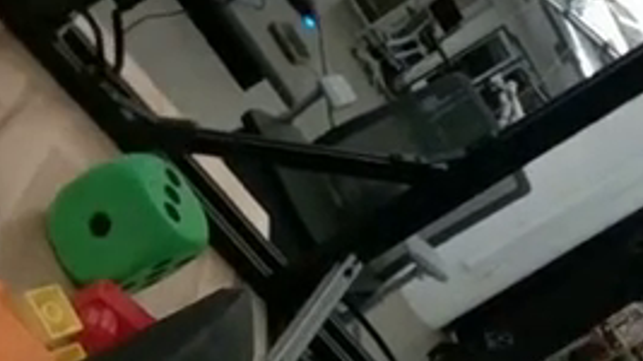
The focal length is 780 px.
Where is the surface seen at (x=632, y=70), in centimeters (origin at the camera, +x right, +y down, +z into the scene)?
(30.0, -10.6, 72.0)

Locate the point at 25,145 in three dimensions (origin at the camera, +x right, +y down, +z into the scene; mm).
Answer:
(-215, -26, 615)

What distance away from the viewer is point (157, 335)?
9.2cm

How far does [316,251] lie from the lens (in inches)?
32.05

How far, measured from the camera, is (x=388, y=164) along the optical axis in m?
0.770

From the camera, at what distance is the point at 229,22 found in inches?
44.75

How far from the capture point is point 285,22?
4.531ft

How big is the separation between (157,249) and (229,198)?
11.50 inches

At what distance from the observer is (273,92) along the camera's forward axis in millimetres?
1176

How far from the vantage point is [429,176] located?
0.773 m

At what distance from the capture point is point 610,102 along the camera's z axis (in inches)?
28.76

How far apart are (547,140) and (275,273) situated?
31.0 cm

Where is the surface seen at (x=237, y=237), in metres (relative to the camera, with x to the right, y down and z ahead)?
(-0.082, 0.058, 0.821)

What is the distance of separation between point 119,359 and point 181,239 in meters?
0.484

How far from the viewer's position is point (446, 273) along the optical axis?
2.064m

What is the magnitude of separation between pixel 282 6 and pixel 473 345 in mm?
809
